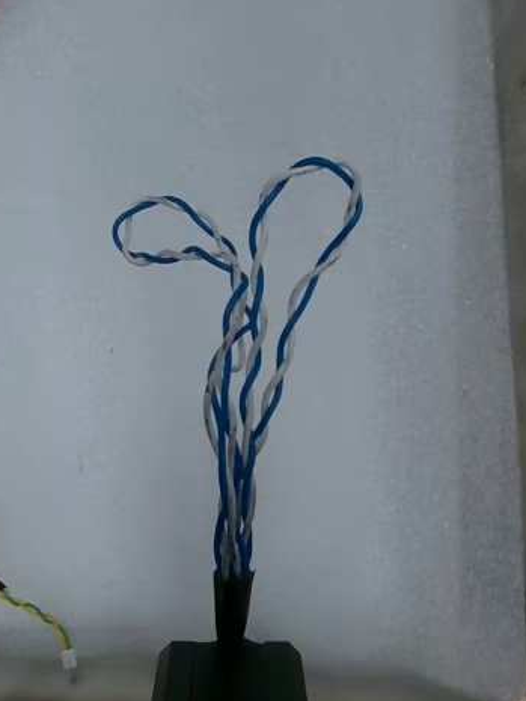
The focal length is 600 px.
1. Estimate depth: pixel x=324, y=454. Report lengths in cm. Leave out the unit.
18.1
2. What's the depth of pixel x=21, y=472 in this frame (cm)? Leave out the unit.
18.9
3. distance from camera to pixel x=499, y=106 (cm)? Leave out the unit.
16.2
4. From where this photo was taken, how far away is pixel x=107, y=531 (cm)? Leave out the unit.
18.9
5. what is distance of pixel x=162, y=389 to the camera
Report lengths in cm. Leave out the unit.
18.1
6. What's the distance from my viewpoint to pixel x=140, y=154 (cm)? Leave out the unit.
17.0
7. What distance separates pixel x=157, y=439 from the camera (cm)? Leave out the unit.
18.4
